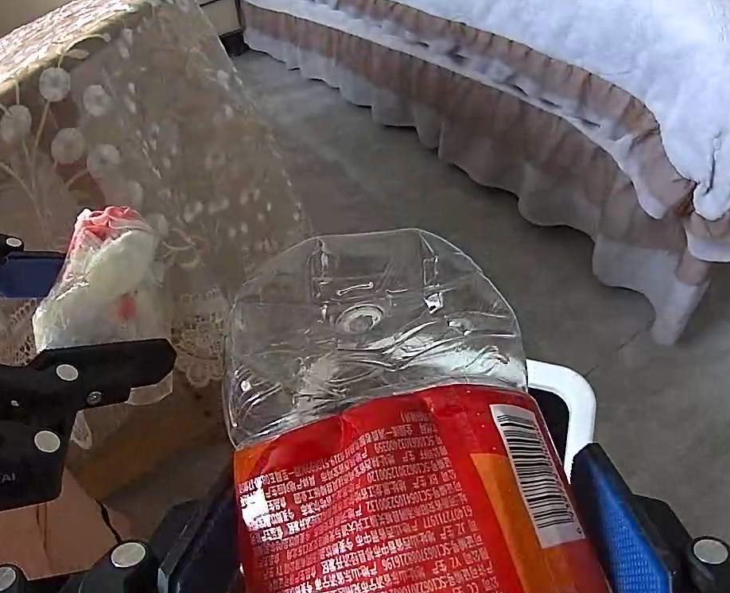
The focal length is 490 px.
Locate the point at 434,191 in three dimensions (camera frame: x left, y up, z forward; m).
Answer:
(-0.137, 0.211, 0.965)

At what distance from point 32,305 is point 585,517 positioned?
31.1 centimetres

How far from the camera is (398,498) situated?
0.082 meters

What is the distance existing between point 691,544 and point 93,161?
351mm

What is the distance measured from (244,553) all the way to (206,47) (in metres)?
0.455

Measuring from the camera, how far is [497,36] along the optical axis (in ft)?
2.157

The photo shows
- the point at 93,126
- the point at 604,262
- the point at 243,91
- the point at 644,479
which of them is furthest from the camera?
the point at 604,262

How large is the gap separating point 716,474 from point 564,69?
592 mm

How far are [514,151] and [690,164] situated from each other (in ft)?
1.272

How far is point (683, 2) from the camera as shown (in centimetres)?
40.1

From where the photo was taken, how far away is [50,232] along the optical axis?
280mm

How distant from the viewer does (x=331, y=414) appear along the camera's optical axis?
102mm

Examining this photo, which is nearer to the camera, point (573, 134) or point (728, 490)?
point (728, 490)

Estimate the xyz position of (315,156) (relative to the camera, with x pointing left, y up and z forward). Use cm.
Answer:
(12.0, 32.7, 111.7)

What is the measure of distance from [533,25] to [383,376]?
0.667m

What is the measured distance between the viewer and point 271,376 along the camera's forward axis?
11.4 centimetres

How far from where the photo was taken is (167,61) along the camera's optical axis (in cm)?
35.4

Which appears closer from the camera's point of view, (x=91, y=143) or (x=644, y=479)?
(x=91, y=143)

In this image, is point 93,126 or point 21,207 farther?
point 93,126

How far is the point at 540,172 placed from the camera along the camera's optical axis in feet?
2.465

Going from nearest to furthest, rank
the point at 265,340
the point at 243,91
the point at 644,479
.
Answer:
the point at 265,340 → the point at 243,91 → the point at 644,479

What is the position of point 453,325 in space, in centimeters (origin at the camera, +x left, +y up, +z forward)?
(-2.1, -0.7, 11.5)

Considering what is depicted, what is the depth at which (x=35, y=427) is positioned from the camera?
0.323ft
